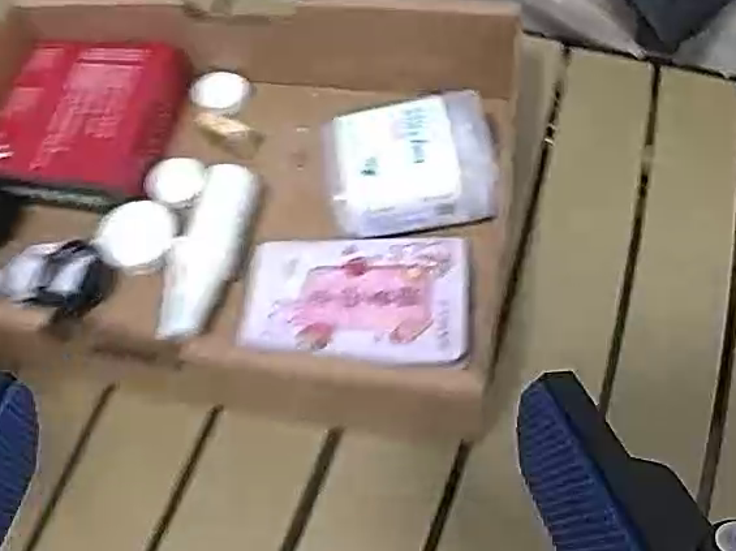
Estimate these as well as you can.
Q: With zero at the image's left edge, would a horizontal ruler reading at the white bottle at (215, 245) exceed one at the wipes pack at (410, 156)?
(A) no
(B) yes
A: A
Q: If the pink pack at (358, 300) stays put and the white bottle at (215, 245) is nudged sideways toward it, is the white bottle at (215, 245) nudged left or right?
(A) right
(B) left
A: A
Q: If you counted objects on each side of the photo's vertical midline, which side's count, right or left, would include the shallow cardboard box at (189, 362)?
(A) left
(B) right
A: A
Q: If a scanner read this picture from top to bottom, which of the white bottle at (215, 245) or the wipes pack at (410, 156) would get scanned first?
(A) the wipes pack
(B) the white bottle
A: A
